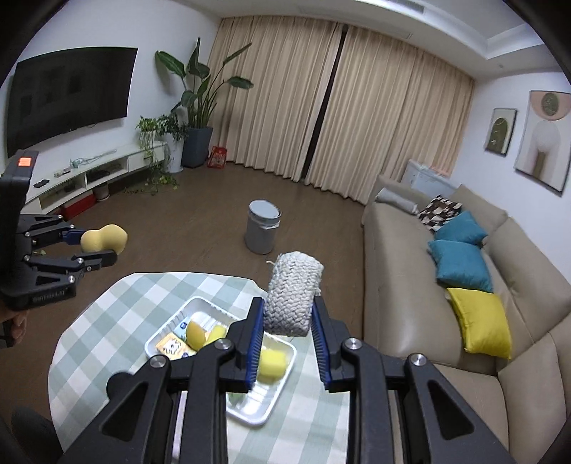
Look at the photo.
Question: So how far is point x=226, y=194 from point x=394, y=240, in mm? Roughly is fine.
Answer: Approximately 1549 millimetres.

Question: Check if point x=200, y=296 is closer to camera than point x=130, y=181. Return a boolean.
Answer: True

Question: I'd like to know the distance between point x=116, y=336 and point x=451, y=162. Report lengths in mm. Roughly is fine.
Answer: roughly 3146 millimetres

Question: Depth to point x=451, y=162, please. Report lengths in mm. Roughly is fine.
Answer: 1957 millimetres from the camera.

